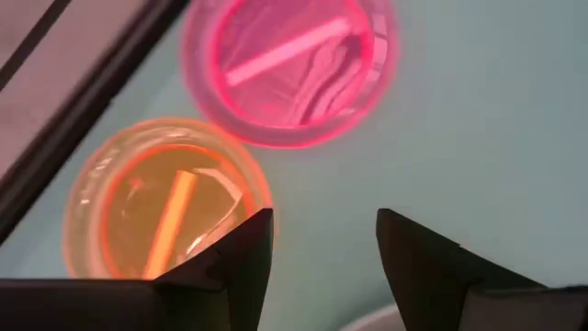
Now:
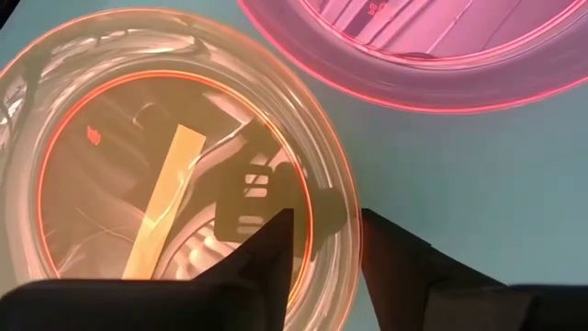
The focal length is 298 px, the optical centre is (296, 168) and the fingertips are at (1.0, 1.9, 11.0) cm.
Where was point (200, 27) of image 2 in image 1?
[185, 122]
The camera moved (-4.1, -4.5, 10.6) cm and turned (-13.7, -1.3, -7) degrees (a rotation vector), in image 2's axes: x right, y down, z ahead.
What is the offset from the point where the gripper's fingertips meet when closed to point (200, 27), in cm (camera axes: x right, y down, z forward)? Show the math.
Match in image 1: (185, 122)
Lens distortion: small
With the camera's turn undone = (185, 122) rotated by (13.7, 1.3, 7) degrees = (196, 31)
Parallax in x = 196 - 200 = -4 px, too small to triangulate
Depth ≈ 10.5 cm
Right of the camera = (x - centre x) * depth / focal length = (200 - 296) * 10.5 / 298 = -3.4 cm
Down from the camera = (y - centre y) * depth / focal length = (27 - 168) * 10.5 / 298 = -5.0 cm
Offset = (right, down, depth) - fingertips = (-3.4, -5.0, 10.5) - (1.0, 1.9, 11.0) = (-4.4, -6.9, -0.5) cm
Is that point where the fingertips would close? no
